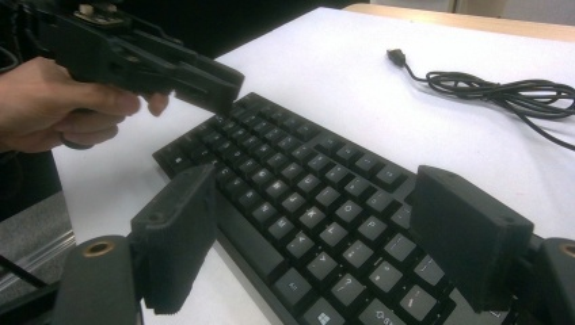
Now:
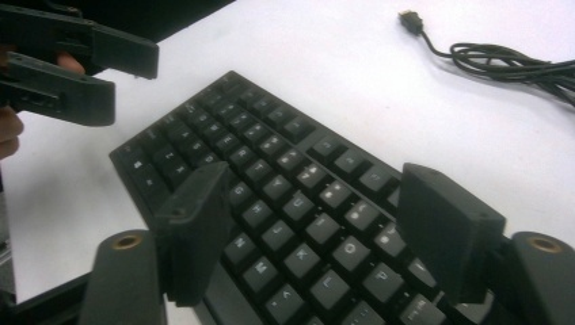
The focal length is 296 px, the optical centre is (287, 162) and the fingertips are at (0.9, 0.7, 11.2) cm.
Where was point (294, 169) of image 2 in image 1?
[305, 158]
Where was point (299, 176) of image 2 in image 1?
[309, 163]
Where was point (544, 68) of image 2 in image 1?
[495, 88]
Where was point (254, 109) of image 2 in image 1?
[272, 118]
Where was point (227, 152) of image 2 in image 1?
[251, 149]
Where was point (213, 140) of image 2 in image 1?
[240, 140]
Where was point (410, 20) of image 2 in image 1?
[395, 56]
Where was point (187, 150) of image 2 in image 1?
[219, 149]
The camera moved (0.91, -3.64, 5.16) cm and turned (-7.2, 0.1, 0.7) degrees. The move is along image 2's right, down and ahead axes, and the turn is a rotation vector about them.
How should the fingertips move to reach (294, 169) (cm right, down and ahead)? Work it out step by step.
Same point in image 1: (305, 158)
Lens distortion: small
Without the rotation = (305, 158) rotated by (7.2, -0.1, -0.7) degrees = (304, 120)
Parallax in y = 120 - 169 = -49 px
Pixels from centre = 120 - 162 = -42 px
Depth = (focal length * move down - pixels from centre * move ahead) / parallax = (296 * (-3.64) - (-42) * 5.16) / (-49) = (-1077.44 - (-216.72)) / (-49) = -860.72 / (-49) = 17.6 cm
Right of the camera = (x - centre x) * depth / focal length = (294 - 287) * 17.6 / 296 = 0.4 cm
Down from the camera = (y - centre y) * depth / focal length = (169 - 162) * 17.6 / 296 = 0.4 cm
Offset = (right, down, depth) - fingertips = (0.4, 0.4, 17.6) - (0.9, 0.7, 11.2) = (-0.5, -0.3, 6.4) cm
Between the fingers? no
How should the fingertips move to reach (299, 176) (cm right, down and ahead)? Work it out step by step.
Same point in image 1: (309, 163)
Lens distortion: small
Without the rotation = (309, 163) rotated by (7.2, -0.1, -0.7) degrees = (308, 125)
Parallax in y = 125 - 176 = -51 px
Pixels from centre = 125 - 162 = -37 px
Depth = (focal length * move down - pixels from centre * move ahead) / parallax = (296 * (-3.64) - (-37) * 5.16) / (-51) = (-1077.44 - (-190.92)) / (-51) = -886.52 / (-51) = 17.4 cm
Right of the camera = (x - centre x) * depth / focal length = (299 - 287) * 17.4 / 296 = 0.7 cm
Down from the camera = (y - centre y) * depth / focal length = (176 - 162) * 17.4 / 296 = 0.8 cm
Offset = (right, down, depth) - fingertips = (0.7, 0.8, 17.4) - (0.9, 0.7, 11.2) = (-0.2, 0.1, 6.2) cm
Between the fingers? no
